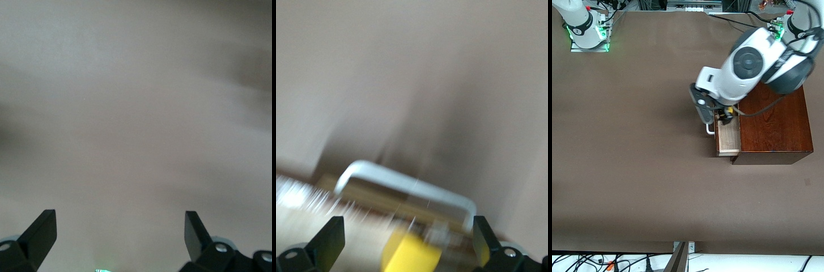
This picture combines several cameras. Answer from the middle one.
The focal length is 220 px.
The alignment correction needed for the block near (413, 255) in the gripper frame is 0.0 cm right and 7.1 cm down.
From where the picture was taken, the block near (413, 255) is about 23.7 cm away.
